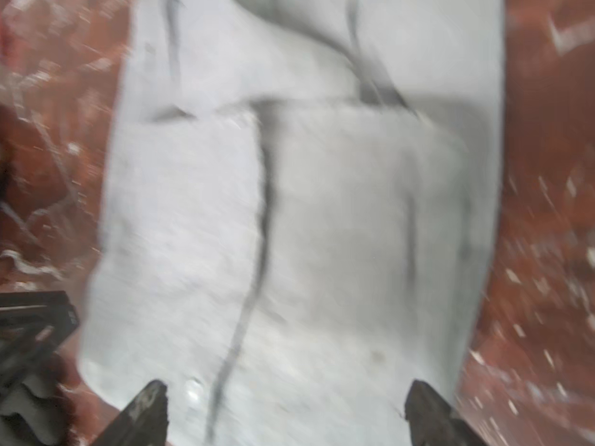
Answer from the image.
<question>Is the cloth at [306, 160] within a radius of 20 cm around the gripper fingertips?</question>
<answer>Yep</answer>
